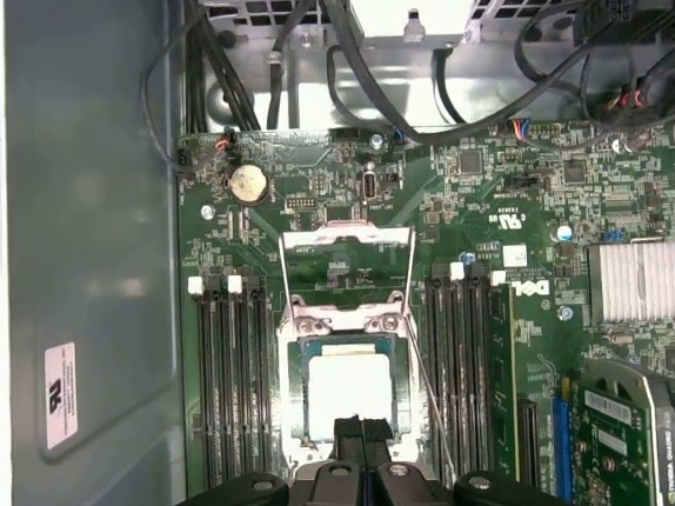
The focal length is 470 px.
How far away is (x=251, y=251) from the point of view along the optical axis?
0.260m

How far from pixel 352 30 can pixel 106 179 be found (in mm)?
115

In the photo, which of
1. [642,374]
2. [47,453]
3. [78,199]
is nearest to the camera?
[47,453]

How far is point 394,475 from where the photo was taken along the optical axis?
0.363 feet

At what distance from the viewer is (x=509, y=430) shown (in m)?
0.230

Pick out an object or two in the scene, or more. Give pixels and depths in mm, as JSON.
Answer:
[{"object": "green motherboard", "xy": [525, 184], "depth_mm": 258}, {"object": "cpu", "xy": [348, 399], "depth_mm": 248}, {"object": "heatsink", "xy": [633, 280], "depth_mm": 251}]

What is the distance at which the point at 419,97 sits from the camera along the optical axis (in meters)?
0.278

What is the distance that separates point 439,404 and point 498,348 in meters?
0.045

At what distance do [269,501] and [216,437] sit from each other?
17.1cm

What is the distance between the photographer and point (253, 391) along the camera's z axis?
255 mm

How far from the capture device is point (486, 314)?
253mm

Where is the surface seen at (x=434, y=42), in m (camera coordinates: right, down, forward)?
(0.039, -0.085, 0.188)

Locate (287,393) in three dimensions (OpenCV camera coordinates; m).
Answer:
(-0.028, 0.077, 0.255)

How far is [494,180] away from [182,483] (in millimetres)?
242

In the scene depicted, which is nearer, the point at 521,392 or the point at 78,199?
the point at 78,199

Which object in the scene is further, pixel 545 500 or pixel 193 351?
pixel 193 351

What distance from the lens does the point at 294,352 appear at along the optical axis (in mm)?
256

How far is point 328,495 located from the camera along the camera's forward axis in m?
0.099
